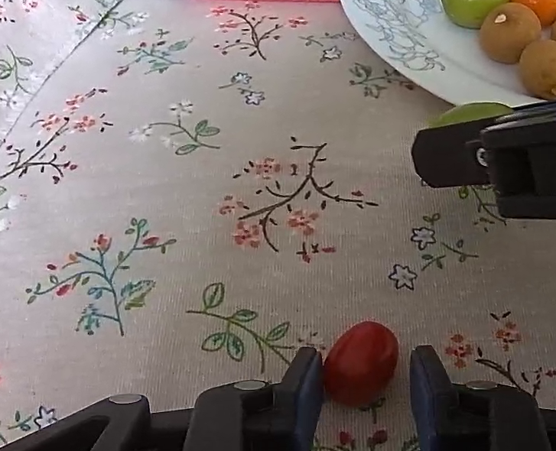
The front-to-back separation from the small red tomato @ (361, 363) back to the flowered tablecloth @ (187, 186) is 6.5 centimeters.
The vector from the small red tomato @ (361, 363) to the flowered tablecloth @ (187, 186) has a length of 10.2 centimeters.
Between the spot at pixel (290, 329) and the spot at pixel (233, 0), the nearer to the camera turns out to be the spot at pixel (290, 329).
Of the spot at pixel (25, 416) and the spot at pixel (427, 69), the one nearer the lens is the spot at pixel (25, 416).
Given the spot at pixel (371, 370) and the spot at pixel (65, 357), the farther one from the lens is the spot at pixel (65, 357).
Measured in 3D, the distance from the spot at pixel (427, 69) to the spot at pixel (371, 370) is 13.8 centimeters.
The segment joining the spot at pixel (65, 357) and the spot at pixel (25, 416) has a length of 2.5 centimeters.
